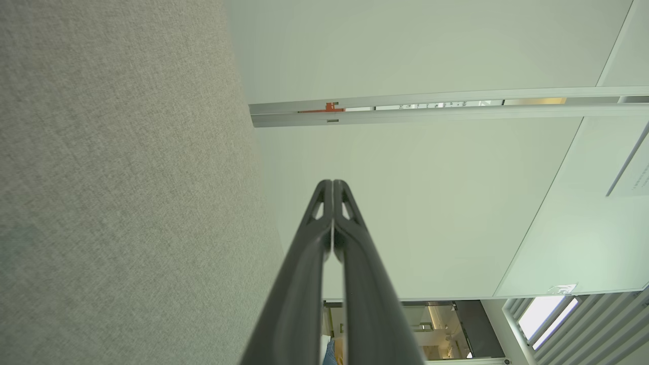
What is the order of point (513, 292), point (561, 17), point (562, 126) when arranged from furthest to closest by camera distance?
point (513, 292)
point (562, 126)
point (561, 17)

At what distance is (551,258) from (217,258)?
139.3 centimetres

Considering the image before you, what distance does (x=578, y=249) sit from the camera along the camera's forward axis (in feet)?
3.337

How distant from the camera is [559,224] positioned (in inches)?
37.28

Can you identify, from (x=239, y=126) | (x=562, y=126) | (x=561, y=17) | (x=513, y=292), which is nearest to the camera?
(x=239, y=126)

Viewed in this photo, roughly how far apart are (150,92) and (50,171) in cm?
9.2

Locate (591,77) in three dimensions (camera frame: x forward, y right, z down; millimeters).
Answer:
(650, 736, -266)

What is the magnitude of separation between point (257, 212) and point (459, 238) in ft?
2.971

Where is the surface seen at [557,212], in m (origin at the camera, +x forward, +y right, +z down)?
(0.915, 0.883, 0.149)

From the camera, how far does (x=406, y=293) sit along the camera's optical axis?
1.216 metres

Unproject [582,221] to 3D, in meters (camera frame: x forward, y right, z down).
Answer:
(0.937, 1.014, 0.193)

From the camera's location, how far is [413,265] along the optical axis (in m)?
1.101

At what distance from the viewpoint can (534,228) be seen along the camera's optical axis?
0.963m

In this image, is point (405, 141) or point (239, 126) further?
point (405, 141)

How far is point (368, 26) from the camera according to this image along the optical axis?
24.19 inches

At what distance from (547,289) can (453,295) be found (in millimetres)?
467

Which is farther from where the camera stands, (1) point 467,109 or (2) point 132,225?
(1) point 467,109

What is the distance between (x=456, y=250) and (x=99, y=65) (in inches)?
47.00

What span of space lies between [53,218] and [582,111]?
1080 mm

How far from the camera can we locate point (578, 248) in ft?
3.337

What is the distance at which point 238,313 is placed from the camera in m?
0.316

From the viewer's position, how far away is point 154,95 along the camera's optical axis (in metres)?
0.193

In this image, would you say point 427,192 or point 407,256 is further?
point 407,256
